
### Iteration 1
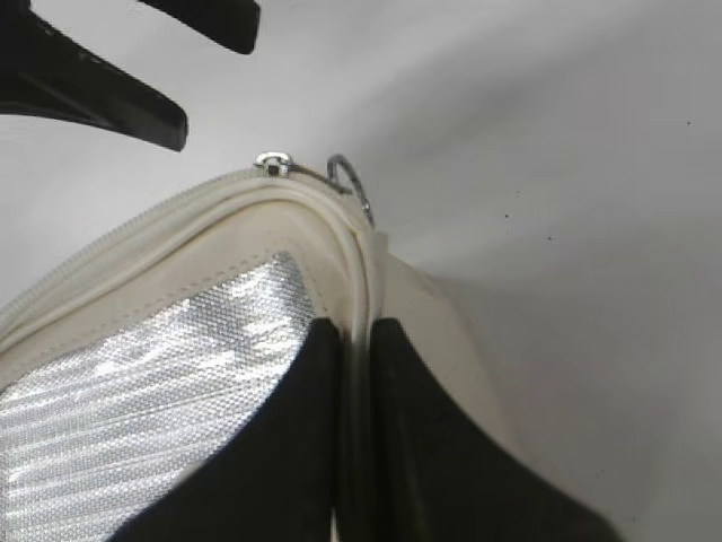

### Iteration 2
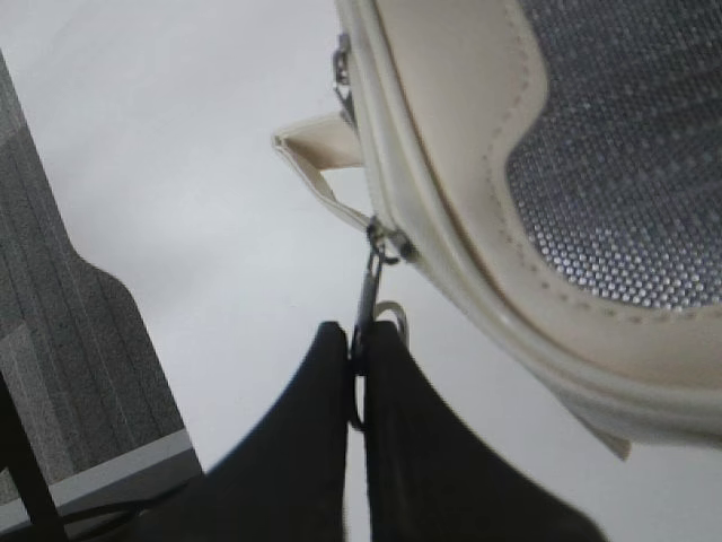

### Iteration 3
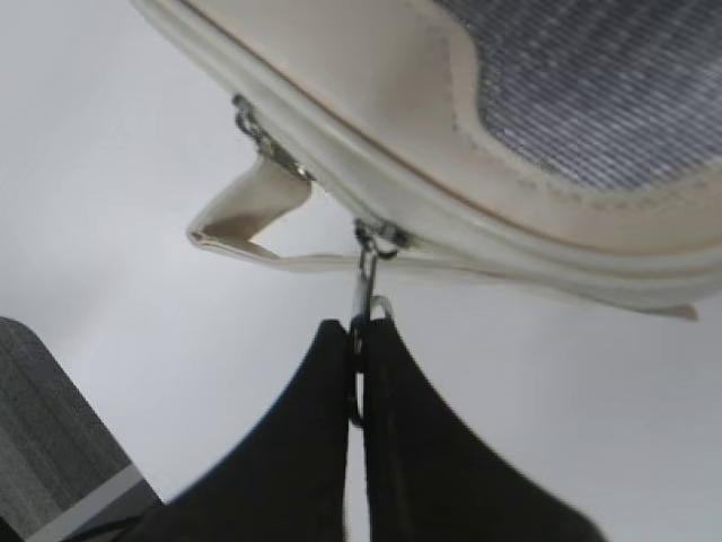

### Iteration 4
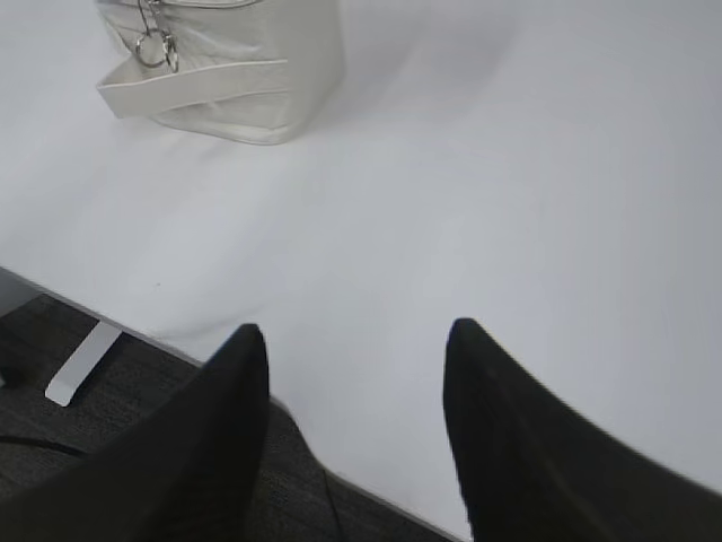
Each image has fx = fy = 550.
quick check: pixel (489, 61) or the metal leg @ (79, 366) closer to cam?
pixel (489, 61)

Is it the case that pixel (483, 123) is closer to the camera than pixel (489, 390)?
no

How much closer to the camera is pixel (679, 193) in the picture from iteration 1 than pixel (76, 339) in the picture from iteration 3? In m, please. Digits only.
0.07

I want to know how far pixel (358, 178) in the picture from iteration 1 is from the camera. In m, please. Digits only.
0.26

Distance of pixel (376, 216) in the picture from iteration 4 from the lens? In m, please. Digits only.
0.42

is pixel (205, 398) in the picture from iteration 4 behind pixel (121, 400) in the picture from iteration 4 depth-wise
no

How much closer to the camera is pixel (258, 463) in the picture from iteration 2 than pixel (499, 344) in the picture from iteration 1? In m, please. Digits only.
0.15

